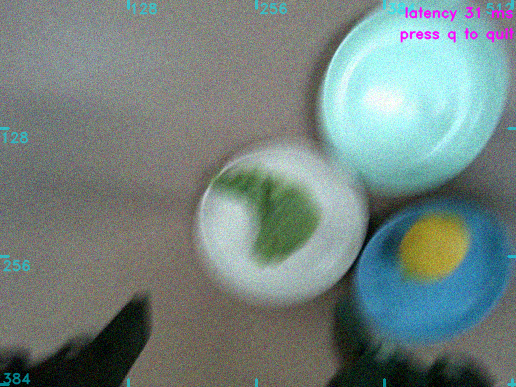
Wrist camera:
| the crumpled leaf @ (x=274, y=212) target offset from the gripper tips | right by 0.03 m; up by 0.03 m; forward by 0.21 m |
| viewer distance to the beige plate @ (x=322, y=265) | 0.40 m |
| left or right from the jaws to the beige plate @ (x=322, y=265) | right |
